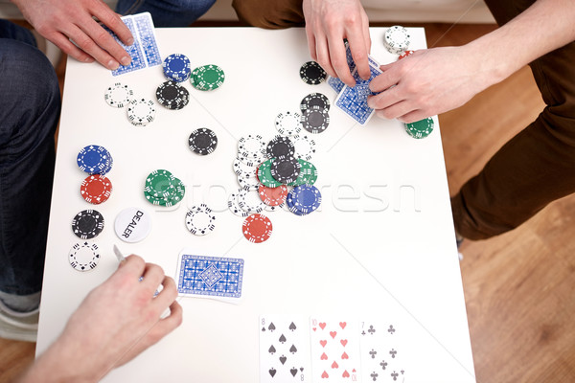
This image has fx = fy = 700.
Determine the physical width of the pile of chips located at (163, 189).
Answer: around 5.1 cm
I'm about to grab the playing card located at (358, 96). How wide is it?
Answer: around 5.1 cm
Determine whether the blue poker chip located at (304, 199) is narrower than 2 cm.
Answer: no
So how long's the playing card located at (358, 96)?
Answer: around 8.4 cm
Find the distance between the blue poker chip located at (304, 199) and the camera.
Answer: around 89.1 cm
